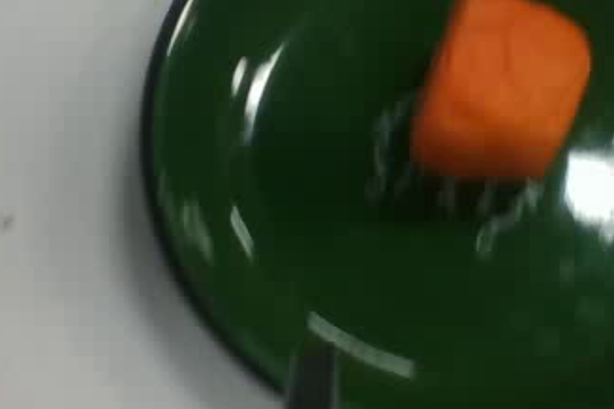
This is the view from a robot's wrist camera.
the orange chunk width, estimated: 4.8 cm
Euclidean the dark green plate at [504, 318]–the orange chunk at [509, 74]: 8.3 cm
